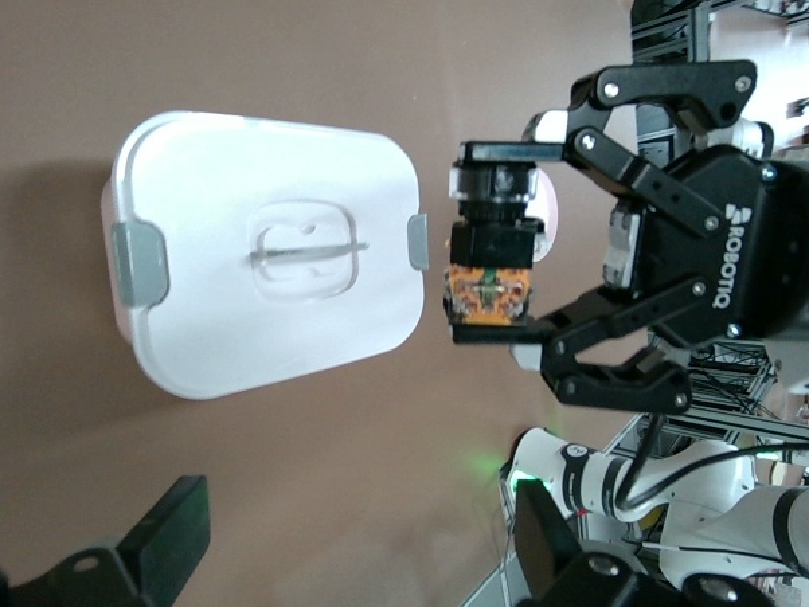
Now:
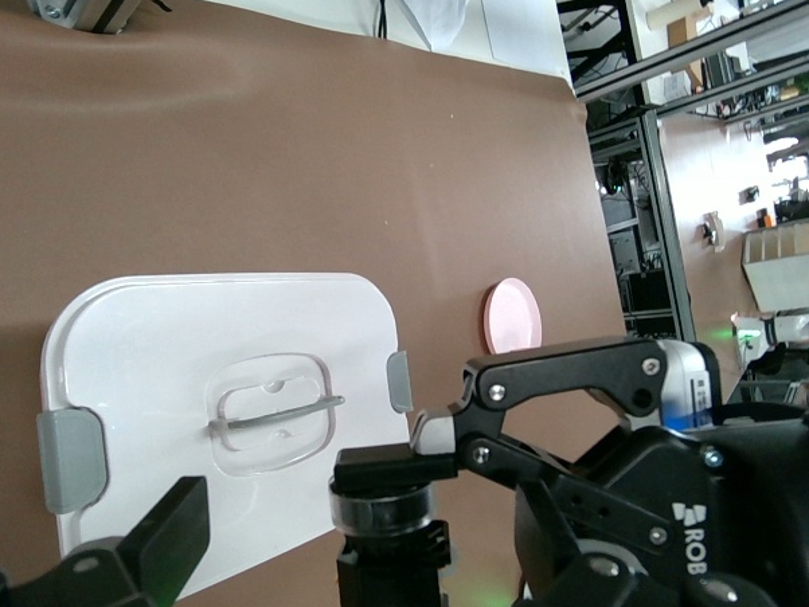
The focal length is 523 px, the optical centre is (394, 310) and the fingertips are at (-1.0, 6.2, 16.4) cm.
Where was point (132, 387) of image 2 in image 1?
[187, 210]
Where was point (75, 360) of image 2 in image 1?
[141, 179]
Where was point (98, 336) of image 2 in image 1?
[160, 160]
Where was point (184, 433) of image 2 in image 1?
[230, 257]
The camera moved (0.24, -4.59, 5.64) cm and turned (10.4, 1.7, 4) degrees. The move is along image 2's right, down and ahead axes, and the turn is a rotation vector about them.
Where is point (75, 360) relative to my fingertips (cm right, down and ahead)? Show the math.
Same point in image 1: (141, 179)
Lens distortion: small
Without the rotation = (141, 179) rotated by (-10.4, -1.7, -4) degrees = (123, 293)
Disparity in y = 293 - 360 = -67 px
Pixels from centre = 293 - 310 = -17 px
Depth = (focal length * move down - pixels from centre * move ahead) / disparity = (523 * (-4.59) - (-17) * 5.64) / (-67) = (-2400.57 - (-95.88)) / (-67) = -2304.69 / (-67) = 34.4 cm
Right of the camera ~ -21.2 cm
Down from the camera ~ 3.3 cm
Offset = (right, down, depth) - fingertips = (-21.2, 3.3, 34.4) - (-1.0, 6.2, 16.4) = (-20.2, -2.9, 18.0) cm
Is that point where the fingertips would close? no
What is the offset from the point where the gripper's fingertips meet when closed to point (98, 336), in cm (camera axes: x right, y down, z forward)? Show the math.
Same point in image 1: (160, 160)
Lens distortion: small
Without the rotation = (160, 160) rotated by (-10.4, -1.7, -4) degrees = (142, 274)
Disparity in y = 274 - 336 = -62 px
Pixels from centre = 274 - 310 = -36 px
Depth = (focal length * move down - pixels from centre * move ahead) / disparity = (523 * (-4.59) - (-36) * 5.64) / (-62) = (-2400.57 - (-203.04)) / (-62) = -2197.53 / (-62) = 35.4 cm
Right of the camera ~ -20.2 cm
Down from the camera ~ 1.8 cm
Offset = (right, down, depth) - fingertips = (-20.2, 1.8, 35.4) - (-1.0, 6.2, 16.4) = (-19.2, -4.4, 19.0) cm
Is that point where the fingertips would close? no
